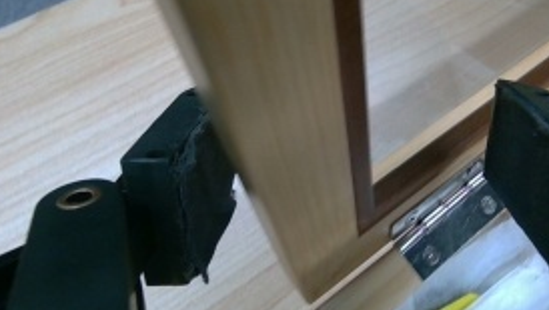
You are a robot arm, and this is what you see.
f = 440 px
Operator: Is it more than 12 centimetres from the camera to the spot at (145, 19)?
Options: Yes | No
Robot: Yes
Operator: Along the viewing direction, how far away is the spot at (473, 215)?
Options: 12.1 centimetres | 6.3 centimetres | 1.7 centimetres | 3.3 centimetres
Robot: 12.1 centimetres
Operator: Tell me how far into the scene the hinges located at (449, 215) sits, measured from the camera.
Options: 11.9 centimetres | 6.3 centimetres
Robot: 11.9 centimetres
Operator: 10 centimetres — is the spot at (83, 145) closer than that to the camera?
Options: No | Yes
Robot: No
